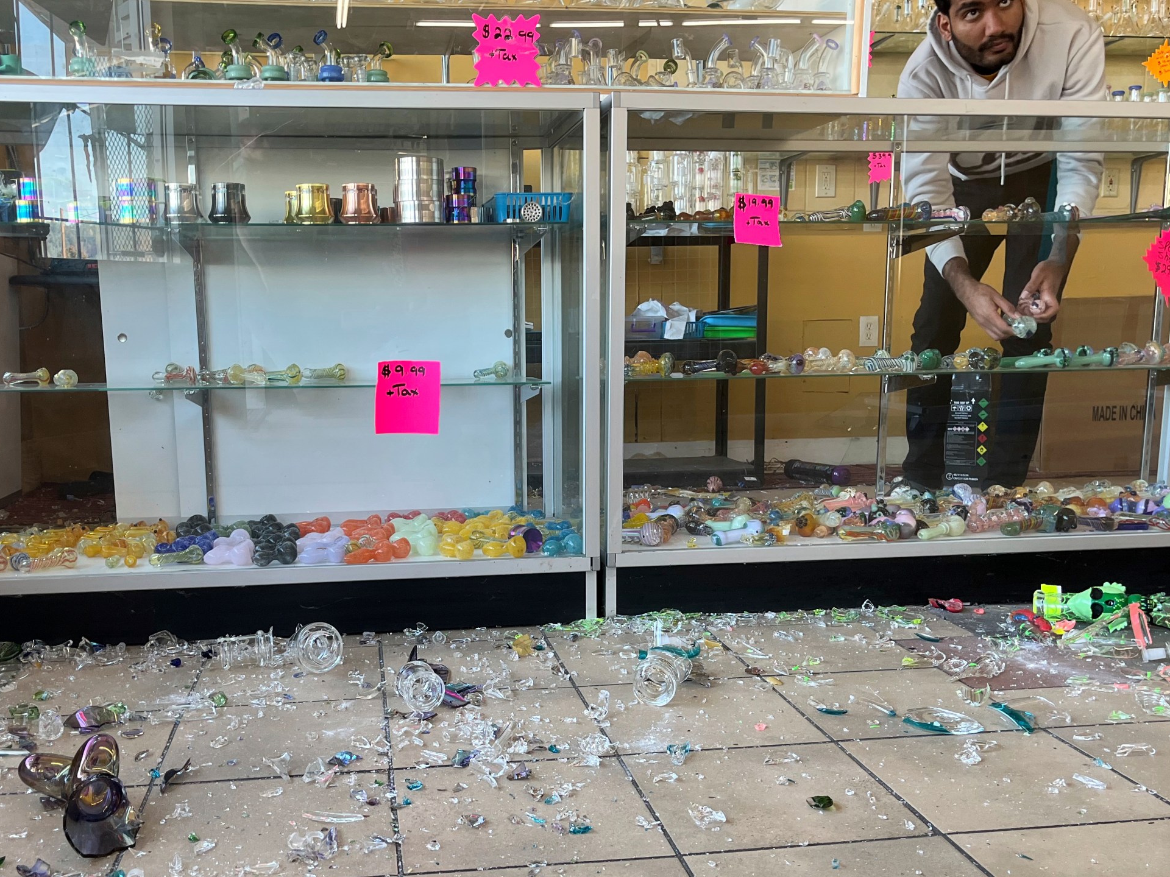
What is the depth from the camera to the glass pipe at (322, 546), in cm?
280.7
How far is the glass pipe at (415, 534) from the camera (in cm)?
298.8
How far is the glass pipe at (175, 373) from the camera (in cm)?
303.3
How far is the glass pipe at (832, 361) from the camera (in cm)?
315.8
